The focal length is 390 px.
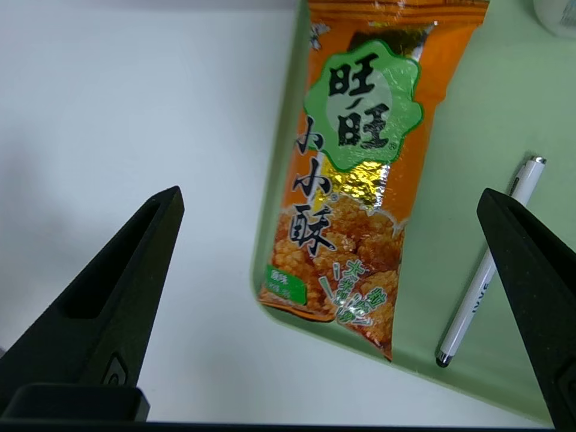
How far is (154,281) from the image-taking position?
10.5cm

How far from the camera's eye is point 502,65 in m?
0.23

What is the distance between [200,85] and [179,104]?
0.03 m

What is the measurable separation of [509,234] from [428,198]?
151 mm

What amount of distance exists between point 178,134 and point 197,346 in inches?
7.29

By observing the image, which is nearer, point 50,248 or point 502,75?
point 502,75

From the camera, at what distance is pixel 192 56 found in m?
0.34

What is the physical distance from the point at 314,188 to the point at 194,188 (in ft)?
0.46

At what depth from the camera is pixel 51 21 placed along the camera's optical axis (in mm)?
418

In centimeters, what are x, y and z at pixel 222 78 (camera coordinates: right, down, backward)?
(-5.4, -11.2, -32.3)

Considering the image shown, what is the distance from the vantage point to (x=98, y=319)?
3.06 inches

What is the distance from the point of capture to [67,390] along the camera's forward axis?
0.202 feet

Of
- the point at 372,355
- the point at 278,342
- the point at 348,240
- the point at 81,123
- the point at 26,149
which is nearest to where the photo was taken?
the point at 348,240

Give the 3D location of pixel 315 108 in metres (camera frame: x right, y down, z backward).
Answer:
(0.017, -0.064, -0.232)

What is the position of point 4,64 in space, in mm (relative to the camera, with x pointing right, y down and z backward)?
(-324, -173, -452)

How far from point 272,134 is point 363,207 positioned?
0.12 meters

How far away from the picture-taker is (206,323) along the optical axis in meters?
0.33

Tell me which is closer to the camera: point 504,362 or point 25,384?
point 25,384

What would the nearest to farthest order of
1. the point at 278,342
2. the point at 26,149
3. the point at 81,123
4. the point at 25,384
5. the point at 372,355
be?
the point at 25,384 < the point at 372,355 < the point at 278,342 < the point at 81,123 < the point at 26,149

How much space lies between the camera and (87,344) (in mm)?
72

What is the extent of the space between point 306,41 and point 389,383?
251 millimetres

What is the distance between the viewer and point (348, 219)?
0.22m
